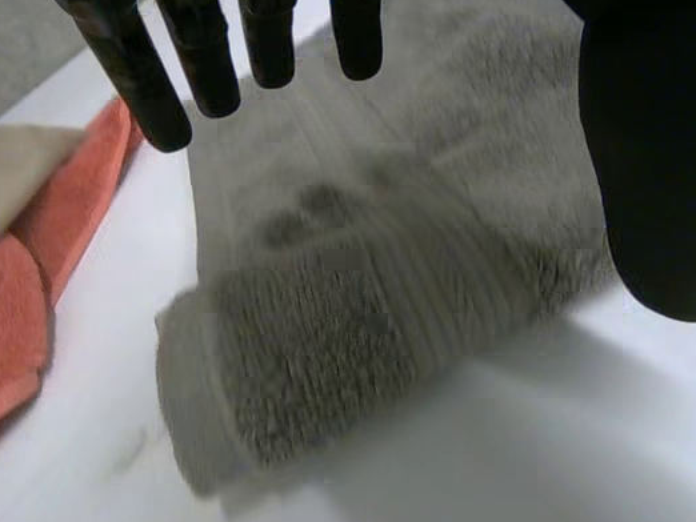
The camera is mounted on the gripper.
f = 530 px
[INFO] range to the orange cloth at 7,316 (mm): 260
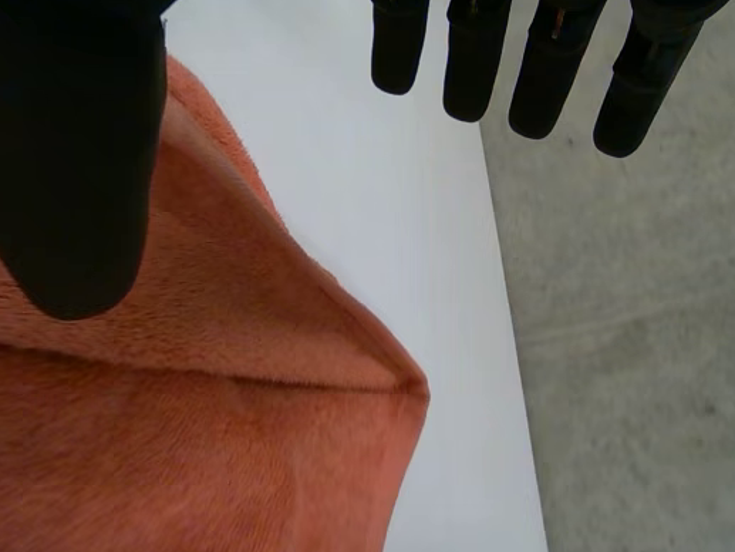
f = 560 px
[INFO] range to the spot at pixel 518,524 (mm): 436
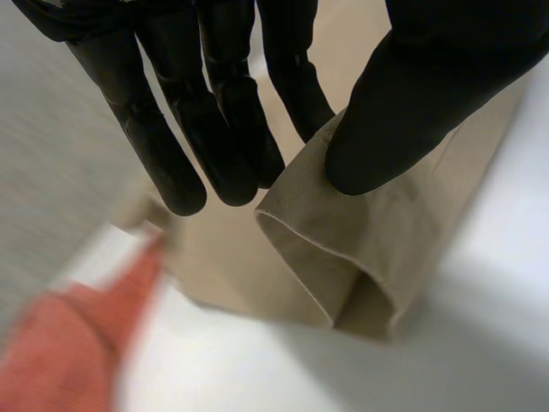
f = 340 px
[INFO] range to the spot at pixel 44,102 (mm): 573
